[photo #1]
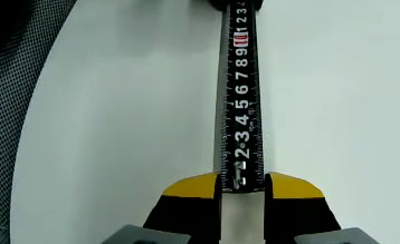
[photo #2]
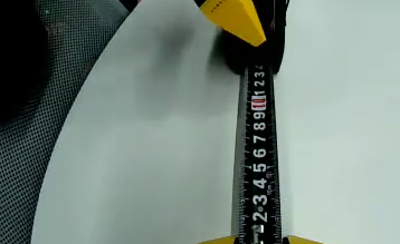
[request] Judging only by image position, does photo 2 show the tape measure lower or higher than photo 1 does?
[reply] Lower
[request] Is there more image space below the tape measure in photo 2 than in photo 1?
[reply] No
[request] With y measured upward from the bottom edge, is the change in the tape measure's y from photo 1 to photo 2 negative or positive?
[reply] Negative
